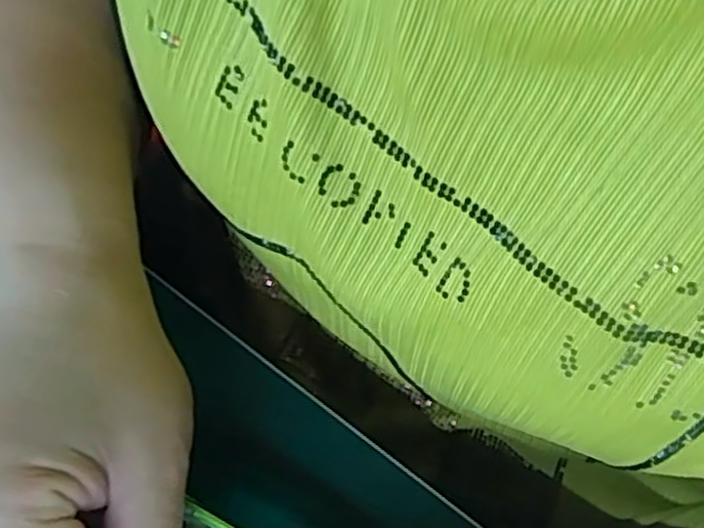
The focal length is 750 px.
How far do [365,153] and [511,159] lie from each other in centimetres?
4.1

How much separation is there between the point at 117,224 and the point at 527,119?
147mm

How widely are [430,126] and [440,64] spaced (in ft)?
0.046

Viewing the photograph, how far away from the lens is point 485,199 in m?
0.190

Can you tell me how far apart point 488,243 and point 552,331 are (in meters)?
0.027

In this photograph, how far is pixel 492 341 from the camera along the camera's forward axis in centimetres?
19.6

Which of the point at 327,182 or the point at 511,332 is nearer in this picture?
the point at 511,332

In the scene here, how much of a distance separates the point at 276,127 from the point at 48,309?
0.083 m

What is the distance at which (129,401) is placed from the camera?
22.5 cm

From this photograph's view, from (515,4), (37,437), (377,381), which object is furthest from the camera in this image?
(377,381)

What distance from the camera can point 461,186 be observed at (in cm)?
19.2

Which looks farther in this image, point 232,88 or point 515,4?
point 232,88

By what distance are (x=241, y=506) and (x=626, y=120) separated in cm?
19.8

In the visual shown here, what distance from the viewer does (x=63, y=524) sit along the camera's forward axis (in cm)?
20.5

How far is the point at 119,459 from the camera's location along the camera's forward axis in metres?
0.220

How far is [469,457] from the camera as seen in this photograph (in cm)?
33.5

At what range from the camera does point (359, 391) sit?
1.153ft

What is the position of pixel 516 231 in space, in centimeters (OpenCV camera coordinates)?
(4.1, -0.7, 18.6)

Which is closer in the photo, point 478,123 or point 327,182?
point 478,123

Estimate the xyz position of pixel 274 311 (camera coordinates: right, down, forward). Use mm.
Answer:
(-34, 25, 362)

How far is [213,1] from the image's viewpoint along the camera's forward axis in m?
0.214

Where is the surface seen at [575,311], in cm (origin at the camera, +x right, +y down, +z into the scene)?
(5.5, 1.2, 17.7)

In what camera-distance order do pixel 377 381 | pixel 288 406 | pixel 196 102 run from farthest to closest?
pixel 377 381 → pixel 288 406 → pixel 196 102
